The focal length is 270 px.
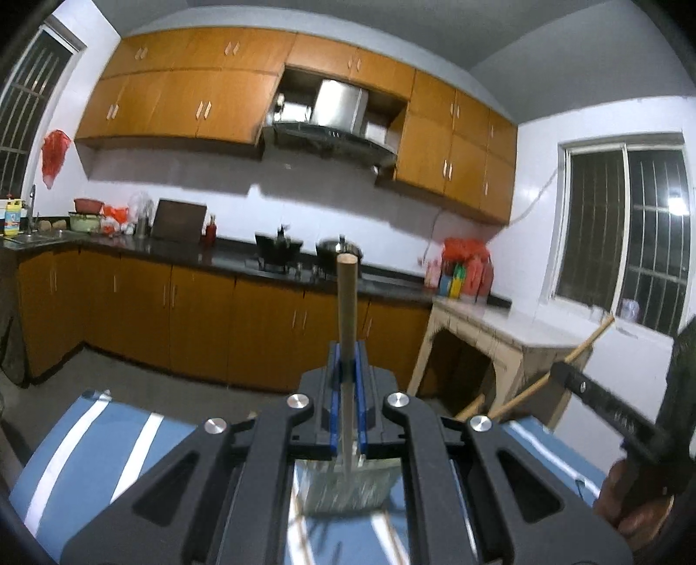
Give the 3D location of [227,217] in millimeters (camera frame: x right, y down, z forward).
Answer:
(-865, -477, 1753)

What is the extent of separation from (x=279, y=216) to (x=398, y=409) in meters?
1.918

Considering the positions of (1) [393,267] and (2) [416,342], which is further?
(1) [393,267]

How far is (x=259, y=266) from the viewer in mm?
1483

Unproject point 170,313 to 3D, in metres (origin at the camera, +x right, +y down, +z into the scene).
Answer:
(-0.996, 0.168, 1.258)

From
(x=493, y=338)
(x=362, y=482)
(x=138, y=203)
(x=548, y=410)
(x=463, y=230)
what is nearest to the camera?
(x=362, y=482)

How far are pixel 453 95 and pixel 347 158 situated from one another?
1.026 metres

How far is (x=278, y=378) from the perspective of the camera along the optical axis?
1.499 meters

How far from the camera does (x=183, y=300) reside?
126.4cm

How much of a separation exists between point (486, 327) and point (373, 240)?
3.878ft

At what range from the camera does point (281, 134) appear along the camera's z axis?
1455 millimetres

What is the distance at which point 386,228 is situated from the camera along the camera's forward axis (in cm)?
205.7

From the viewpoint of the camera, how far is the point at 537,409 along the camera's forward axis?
1302mm

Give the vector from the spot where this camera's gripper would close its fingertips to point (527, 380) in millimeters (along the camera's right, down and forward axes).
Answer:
(764, 377, 768)

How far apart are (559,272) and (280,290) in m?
1.894

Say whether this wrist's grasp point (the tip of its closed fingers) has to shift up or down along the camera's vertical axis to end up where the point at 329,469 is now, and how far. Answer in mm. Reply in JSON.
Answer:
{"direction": "down", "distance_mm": 179}

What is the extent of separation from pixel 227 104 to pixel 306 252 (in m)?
1.201

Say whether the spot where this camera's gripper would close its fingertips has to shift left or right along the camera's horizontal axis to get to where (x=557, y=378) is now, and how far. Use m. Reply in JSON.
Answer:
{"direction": "right", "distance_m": 0.175}

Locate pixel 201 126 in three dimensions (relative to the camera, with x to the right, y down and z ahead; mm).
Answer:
(-905, -973, 1259)

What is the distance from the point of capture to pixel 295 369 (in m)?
1.509

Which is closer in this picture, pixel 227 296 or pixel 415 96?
pixel 227 296

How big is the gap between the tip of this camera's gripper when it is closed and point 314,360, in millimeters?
1469

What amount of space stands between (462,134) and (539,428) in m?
1.948

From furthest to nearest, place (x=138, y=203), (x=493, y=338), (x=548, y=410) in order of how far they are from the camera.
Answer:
(x=138, y=203) > (x=548, y=410) > (x=493, y=338)

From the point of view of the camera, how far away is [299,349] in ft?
4.879

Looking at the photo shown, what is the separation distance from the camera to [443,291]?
2.067m

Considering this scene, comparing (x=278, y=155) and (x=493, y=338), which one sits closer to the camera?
(x=493, y=338)
